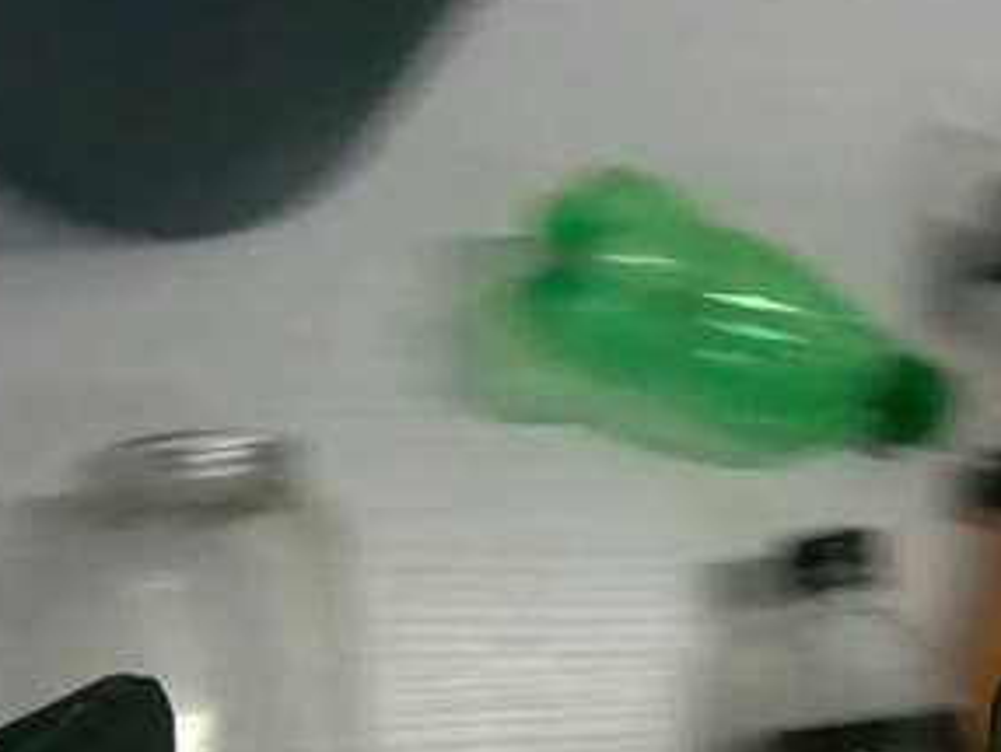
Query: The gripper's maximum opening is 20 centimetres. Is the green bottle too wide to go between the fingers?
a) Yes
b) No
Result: b
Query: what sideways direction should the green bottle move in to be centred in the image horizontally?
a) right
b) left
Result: b
